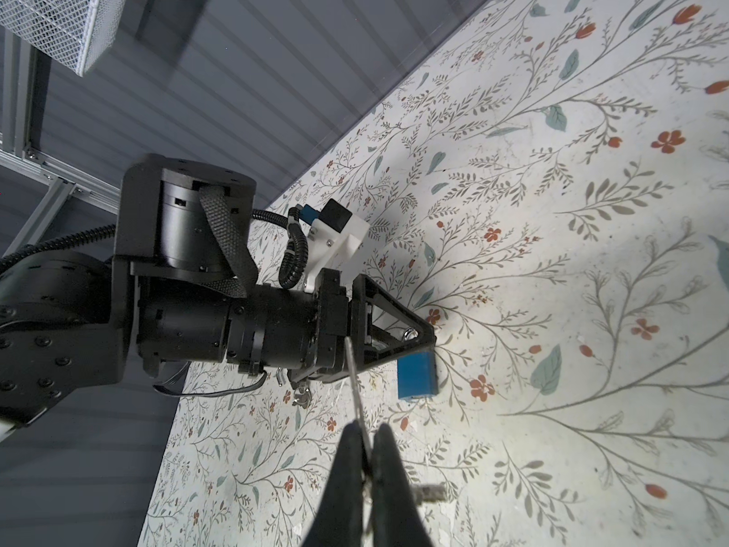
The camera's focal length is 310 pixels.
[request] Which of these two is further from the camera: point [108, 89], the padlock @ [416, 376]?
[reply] point [108, 89]
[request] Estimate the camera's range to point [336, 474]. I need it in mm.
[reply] 72 millimetres
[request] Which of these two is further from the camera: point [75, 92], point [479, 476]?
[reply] point [75, 92]
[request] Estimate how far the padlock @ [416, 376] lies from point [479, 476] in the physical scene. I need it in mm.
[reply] 80 millimetres
